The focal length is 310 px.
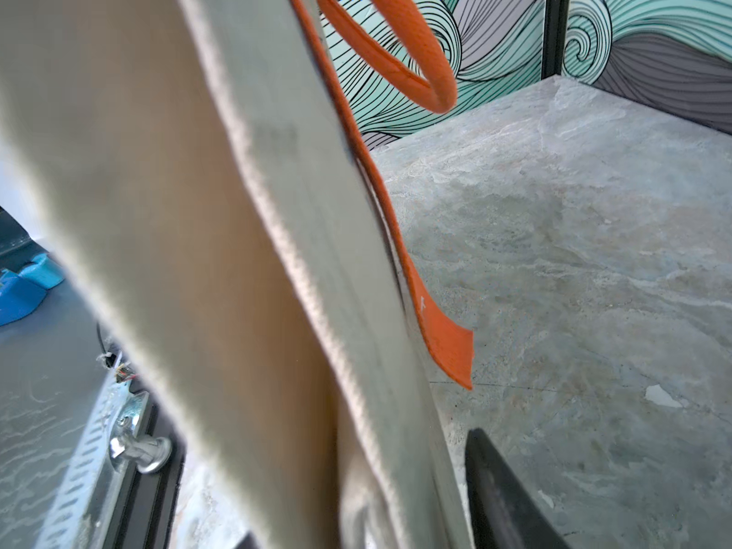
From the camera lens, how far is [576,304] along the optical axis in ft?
0.935

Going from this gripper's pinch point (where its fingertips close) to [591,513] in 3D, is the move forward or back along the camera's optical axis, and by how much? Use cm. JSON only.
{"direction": "forward", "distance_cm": 9.5}

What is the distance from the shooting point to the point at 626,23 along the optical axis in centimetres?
47.4

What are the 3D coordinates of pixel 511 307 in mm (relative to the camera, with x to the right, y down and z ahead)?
(151, 32, 305)

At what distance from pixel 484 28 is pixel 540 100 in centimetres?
17.7

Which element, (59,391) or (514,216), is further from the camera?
(59,391)

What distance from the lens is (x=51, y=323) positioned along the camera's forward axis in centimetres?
53.3

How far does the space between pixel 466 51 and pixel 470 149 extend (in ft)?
0.779

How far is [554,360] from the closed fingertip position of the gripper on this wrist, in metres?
0.228

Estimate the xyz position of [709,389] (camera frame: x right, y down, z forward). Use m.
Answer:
(0.258, 0.081, 0.209)

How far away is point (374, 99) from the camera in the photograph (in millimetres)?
637

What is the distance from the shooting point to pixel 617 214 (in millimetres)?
340

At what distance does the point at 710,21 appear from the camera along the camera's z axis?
0.368 metres

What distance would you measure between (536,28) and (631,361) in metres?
0.673

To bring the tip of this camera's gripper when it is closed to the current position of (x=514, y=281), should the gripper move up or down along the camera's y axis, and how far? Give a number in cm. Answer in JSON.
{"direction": "up", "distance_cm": 4.3}

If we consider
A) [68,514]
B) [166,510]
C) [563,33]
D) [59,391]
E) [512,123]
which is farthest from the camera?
[563,33]

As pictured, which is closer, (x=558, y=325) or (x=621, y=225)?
(x=558, y=325)

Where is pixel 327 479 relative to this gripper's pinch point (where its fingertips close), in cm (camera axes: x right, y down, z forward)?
(-1.7, -1.0, -3.0)

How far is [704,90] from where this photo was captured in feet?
1.292

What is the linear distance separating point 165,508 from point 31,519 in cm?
14.1

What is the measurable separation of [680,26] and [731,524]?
578 millimetres

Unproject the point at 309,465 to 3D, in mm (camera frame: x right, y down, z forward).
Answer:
(-11, 35, 62)

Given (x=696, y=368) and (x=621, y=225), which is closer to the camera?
(x=696, y=368)

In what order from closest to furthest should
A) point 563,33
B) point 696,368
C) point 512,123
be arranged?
point 696,368, point 512,123, point 563,33

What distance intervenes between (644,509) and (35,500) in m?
0.519

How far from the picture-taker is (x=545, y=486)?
0.676 feet

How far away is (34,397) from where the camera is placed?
1.407 ft
